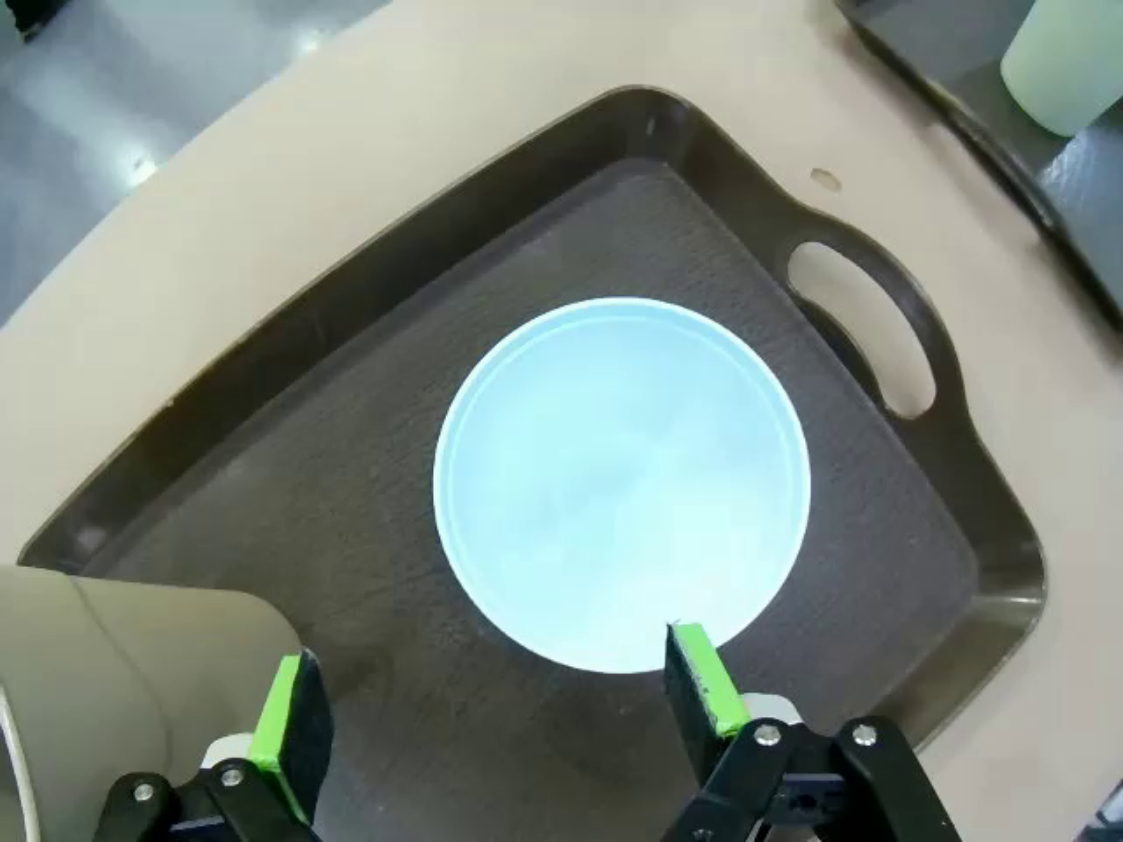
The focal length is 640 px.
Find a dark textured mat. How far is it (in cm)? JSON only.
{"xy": [334, 509], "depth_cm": 24.2}
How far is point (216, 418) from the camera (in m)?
0.243
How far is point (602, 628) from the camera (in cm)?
17.8
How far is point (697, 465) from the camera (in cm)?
18.7
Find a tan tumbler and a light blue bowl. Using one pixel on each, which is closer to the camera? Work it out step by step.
Tan tumbler: pixel (123, 685), depth ~ 11.5 cm
Light blue bowl: pixel (623, 483), depth ~ 18.7 cm
Depths: 11.5 < 18.7
Closer: tan tumbler
